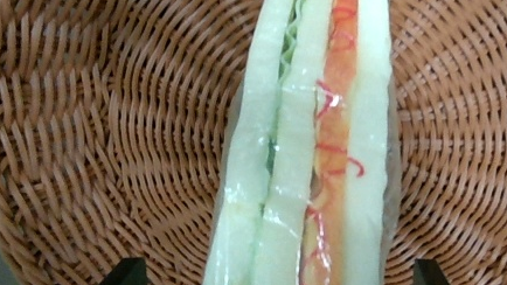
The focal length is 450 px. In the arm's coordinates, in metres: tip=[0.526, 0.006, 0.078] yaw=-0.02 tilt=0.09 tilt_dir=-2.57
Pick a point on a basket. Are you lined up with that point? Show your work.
Basket: at (94, 69)
Going straight down, the gripper lands at: (283, 265)
Error right in the image ≈ -0.100 m
Error up in the image ≈ 0.064 m
Image right, in the arm's axes = (cos(yaw), sin(yaw)) = (cos(-0.02), sin(-0.02)) = (1.000, -0.020)
Image up, in the arm's axes = (-sin(yaw), cos(yaw)) = (0.020, 1.000)
Move = error right × image right + error up × image up = -0.100 × (1.000, -0.020) + 0.064 × (0.020, 1.000) = (-0.099, 0.066) m
New position = tip + move = (0.526, 0.006) + (-0.099, 0.066) = (0.427, 0.072) m
Distance to move = √((-0.099)² + 0.066²) = 0.119 m
Lined up (within 0.02 m)? 0.119 ≥ 0.02, so no
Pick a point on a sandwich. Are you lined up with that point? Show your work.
Sandwich: at (314, 160)
Going straight down, the gripper lands at: (283, 265)
Error right in the image ≈ 0.013 m
Error up in the image ≈ 0.044 m
Image right, in the arm's axes = (cos(yaw), sin(yaw)) = (cos(-0.02), sin(-0.02)) = (1.000, -0.020)
Image up, in the arm's axes = (-sin(yaw), cos(yaw)) = (0.020, 1.000)
Move = error right × image right + error up × image up = 0.013 × (1.000, -0.020) + 0.044 × (0.020, 1.000) = (0.014, 0.044) m
New position = tip + move = (0.526, 0.006) + (0.014, 0.044) = (0.540, 0.050) m
Distance to move = √(0.014² + 0.044²) = 0.046 m
Lined up (within 0.02 m)? 0.046 ≥ 0.02, so no
